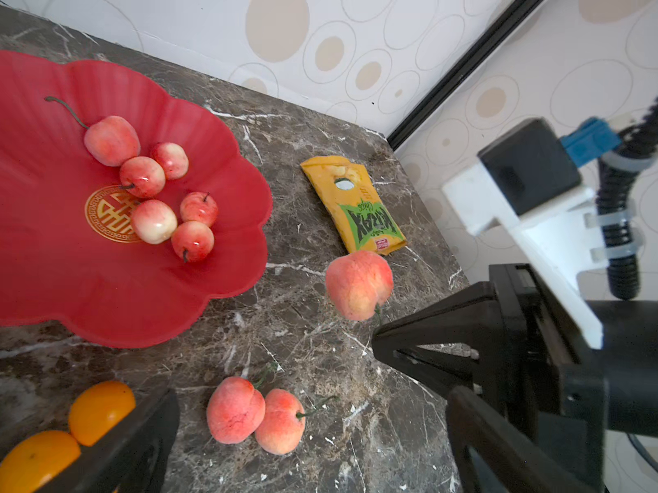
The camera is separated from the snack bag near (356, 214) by 17 in.
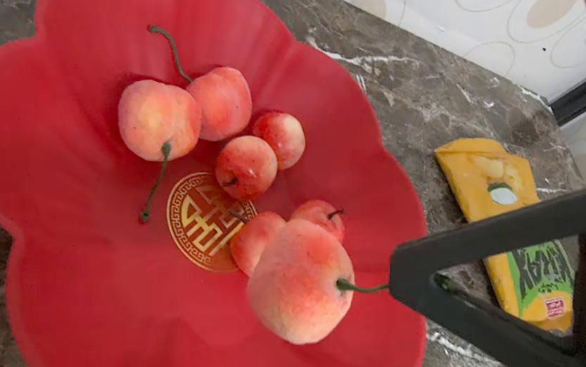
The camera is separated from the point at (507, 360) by 6 in.
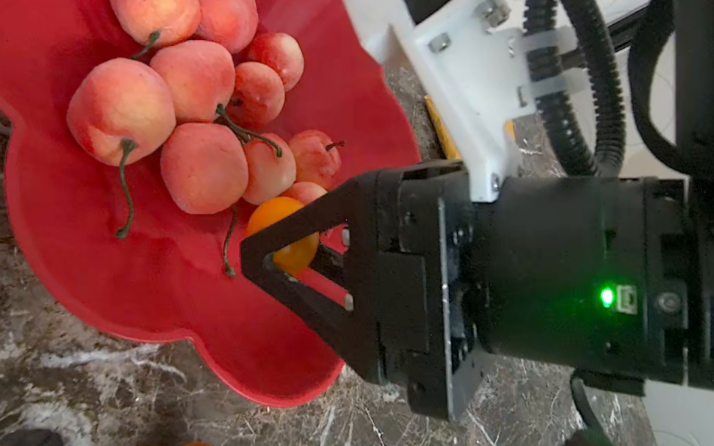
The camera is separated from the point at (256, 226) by 9 in.
